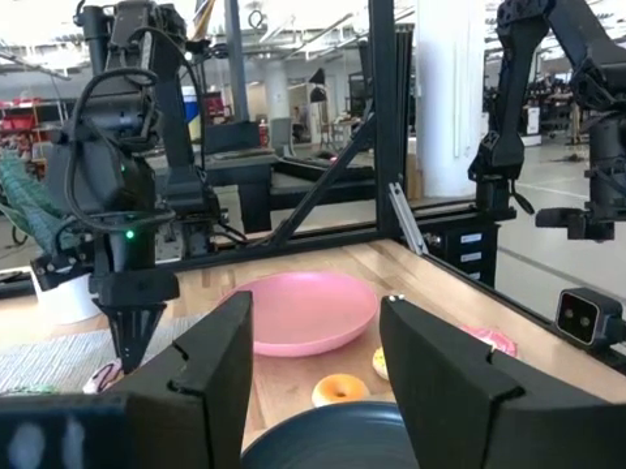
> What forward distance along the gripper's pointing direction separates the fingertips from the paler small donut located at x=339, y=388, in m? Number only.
0.203
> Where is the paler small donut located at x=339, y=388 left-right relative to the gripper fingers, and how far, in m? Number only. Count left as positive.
-0.037
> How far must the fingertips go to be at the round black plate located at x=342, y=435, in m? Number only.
0.228
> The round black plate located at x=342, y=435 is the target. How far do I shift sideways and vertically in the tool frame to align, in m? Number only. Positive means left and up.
-0.031, -0.180
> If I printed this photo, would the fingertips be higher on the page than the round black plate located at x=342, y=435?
yes
